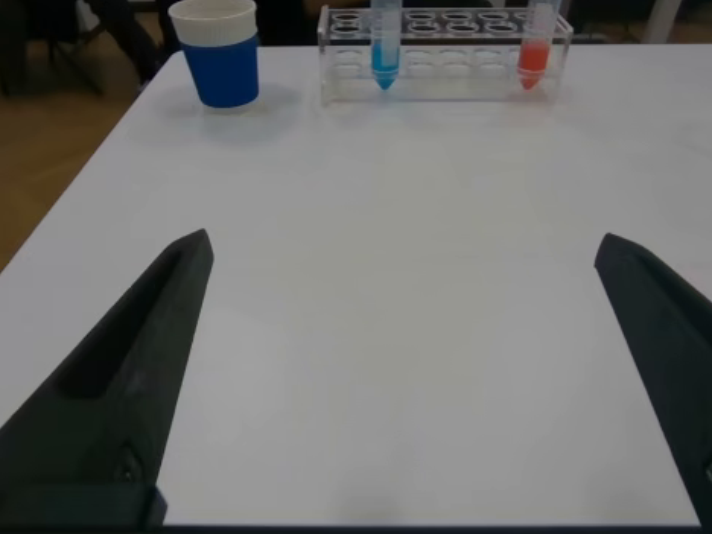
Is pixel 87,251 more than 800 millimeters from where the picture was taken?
no

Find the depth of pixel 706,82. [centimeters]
approx. 52.2 centimeters

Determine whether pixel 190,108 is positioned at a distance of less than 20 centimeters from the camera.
no

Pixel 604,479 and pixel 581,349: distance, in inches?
approx. 2.9 inches

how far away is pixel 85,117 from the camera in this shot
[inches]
approx. 80.9 inches

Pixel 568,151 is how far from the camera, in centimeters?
approx. 42.6 centimeters

